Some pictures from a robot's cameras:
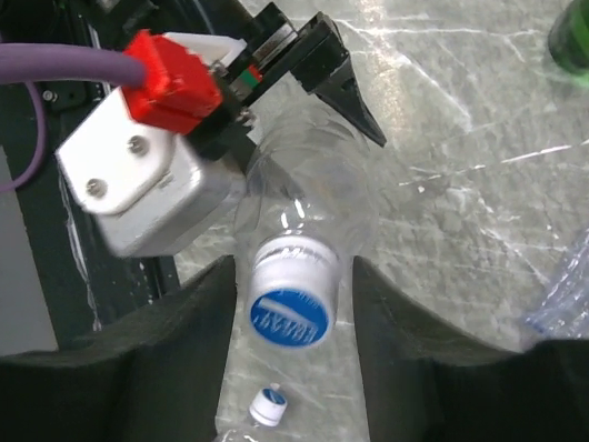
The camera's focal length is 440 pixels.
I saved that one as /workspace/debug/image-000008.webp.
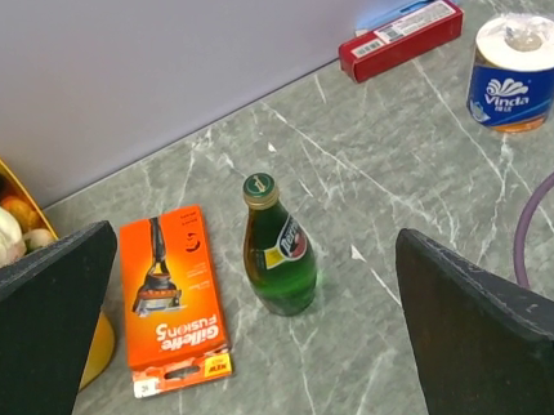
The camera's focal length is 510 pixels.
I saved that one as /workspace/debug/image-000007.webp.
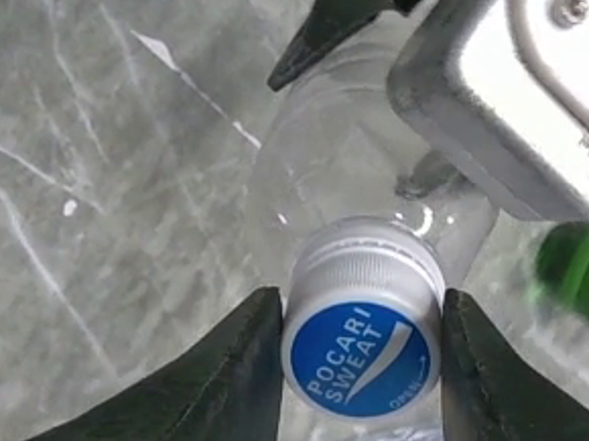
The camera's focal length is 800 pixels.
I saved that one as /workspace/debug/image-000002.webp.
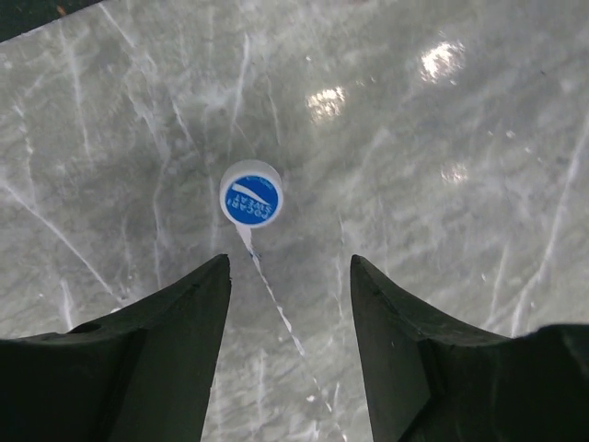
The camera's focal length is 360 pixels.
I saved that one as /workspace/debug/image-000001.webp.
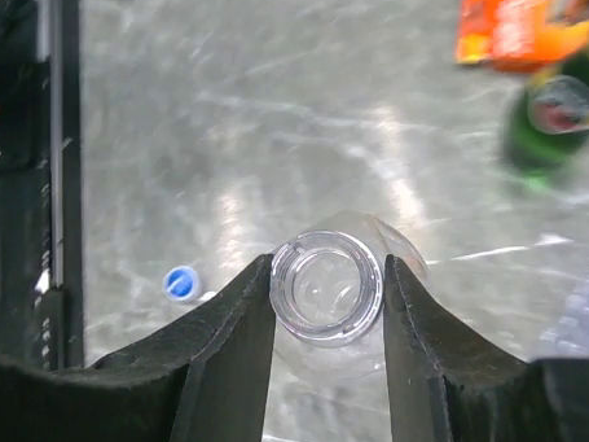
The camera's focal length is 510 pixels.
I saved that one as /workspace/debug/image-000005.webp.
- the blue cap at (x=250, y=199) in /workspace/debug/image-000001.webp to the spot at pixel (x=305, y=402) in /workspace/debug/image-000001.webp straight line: 17cm
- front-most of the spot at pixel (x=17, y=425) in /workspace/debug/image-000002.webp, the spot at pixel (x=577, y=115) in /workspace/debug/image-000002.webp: the spot at pixel (x=577, y=115) in /workspace/debug/image-000002.webp
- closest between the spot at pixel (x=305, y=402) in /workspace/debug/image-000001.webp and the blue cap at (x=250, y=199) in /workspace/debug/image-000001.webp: the blue cap at (x=250, y=199) in /workspace/debug/image-000001.webp
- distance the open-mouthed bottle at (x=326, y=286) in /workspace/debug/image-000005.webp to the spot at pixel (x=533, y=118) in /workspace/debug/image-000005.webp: 27cm
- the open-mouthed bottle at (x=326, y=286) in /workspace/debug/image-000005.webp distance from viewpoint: 15cm
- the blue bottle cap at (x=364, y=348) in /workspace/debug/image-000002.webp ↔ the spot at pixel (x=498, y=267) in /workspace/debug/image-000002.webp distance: 41cm
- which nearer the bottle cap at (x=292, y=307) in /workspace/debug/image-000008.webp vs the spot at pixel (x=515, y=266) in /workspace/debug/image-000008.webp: the bottle cap at (x=292, y=307) in /workspace/debug/image-000008.webp
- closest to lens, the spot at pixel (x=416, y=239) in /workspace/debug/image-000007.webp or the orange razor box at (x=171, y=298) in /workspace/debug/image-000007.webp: the spot at pixel (x=416, y=239) in /workspace/debug/image-000007.webp
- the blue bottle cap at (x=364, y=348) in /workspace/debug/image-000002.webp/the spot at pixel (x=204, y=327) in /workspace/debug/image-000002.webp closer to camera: the blue bottle cap at (x=364, y=348) in /workspace/debug/image-000002.webp
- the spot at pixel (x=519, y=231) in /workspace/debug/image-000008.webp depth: 40cm
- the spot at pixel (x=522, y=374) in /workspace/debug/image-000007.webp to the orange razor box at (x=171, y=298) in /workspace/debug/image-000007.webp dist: 49cm
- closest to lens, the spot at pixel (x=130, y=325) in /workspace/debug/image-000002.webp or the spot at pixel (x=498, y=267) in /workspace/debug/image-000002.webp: the spot at pixel (x=130, y=325) in /workspace/debug/image-000002.webp
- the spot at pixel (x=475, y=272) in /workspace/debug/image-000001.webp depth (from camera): 22cm
